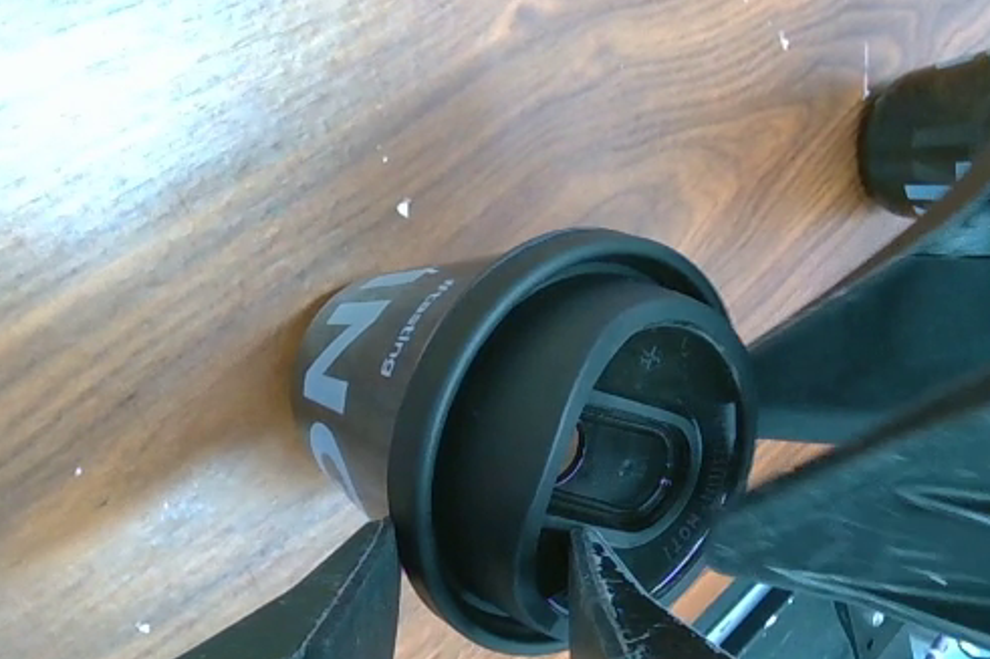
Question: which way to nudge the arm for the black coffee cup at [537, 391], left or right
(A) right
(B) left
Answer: A

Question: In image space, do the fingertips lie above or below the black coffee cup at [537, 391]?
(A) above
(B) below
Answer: B

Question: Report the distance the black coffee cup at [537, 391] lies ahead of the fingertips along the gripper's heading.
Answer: 0.009 meters.

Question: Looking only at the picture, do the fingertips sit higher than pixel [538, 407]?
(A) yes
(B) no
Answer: B

